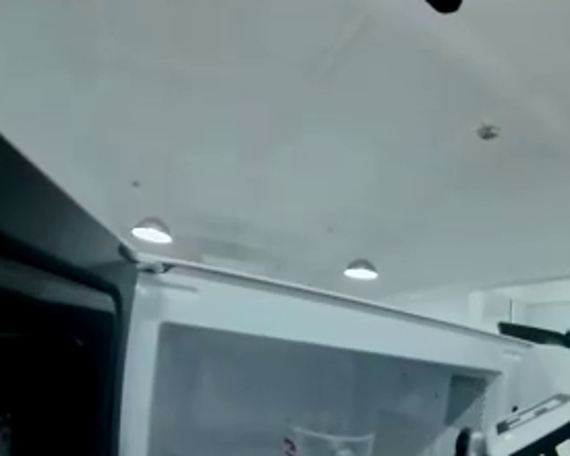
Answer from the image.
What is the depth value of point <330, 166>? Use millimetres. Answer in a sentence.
From the viewpoint of this photo, point <330, 166> is 4435 millimetres away.
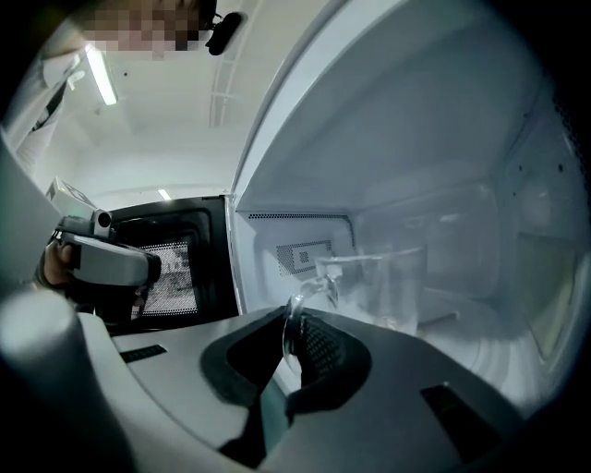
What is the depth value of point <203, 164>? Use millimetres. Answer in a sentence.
From the viewpoint of this photo, point <203, 164> is 2136 millimetres away.
